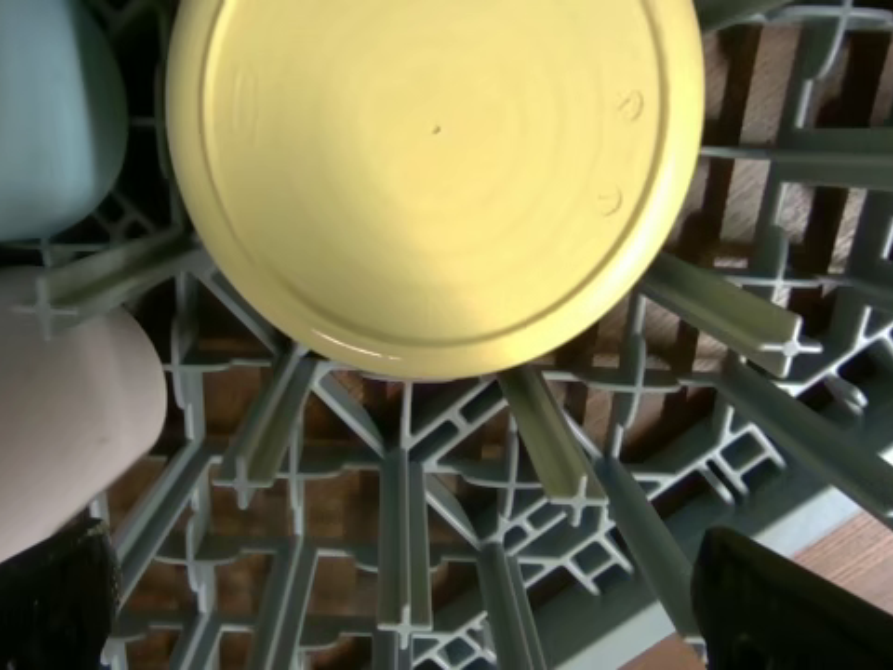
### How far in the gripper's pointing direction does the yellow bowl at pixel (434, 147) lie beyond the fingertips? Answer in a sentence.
It's 1.6 inches.

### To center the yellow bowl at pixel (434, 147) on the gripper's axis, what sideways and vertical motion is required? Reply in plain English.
0.2 inches to the right and 2.2 inches up in the tool frame.

